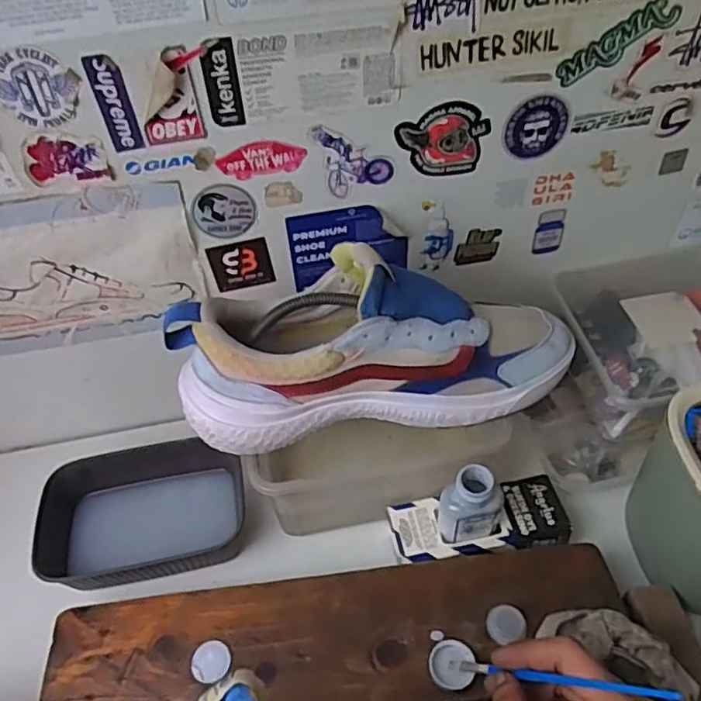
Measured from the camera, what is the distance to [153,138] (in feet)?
1.375

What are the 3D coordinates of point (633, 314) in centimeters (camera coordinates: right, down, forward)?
(25.4, -3.2, 55.3)

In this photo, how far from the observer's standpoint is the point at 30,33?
14.26 inches

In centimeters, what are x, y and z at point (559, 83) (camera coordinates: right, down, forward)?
(15.1, -19.3, 44.7)

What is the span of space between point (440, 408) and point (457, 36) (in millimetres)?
257

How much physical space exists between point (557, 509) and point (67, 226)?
1.448ft

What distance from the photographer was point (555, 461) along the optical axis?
56.6 centimetres

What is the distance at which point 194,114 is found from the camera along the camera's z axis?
0.414 metres

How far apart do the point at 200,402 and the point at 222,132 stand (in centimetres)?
19.1

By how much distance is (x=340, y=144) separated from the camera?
17.69 inches

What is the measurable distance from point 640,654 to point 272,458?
1.049 feet

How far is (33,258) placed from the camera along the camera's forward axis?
0.465 metres

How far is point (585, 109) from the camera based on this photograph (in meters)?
0.465

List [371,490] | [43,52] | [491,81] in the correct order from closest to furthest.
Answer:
[43,52], [491,81], [371,490]

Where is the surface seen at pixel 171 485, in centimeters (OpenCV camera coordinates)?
(-16.6, 12.6, 57.5)

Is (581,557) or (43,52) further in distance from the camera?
(581,557)

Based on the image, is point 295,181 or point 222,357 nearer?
point 222,357

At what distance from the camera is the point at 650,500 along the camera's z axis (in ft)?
1.594

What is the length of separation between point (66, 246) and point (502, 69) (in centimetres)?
34.3

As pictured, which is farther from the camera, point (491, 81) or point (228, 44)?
point (491, 81)

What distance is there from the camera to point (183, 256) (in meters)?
0.492

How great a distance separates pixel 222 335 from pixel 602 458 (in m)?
0.373

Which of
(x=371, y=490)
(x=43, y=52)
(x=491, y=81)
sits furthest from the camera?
(x=371, y=490)
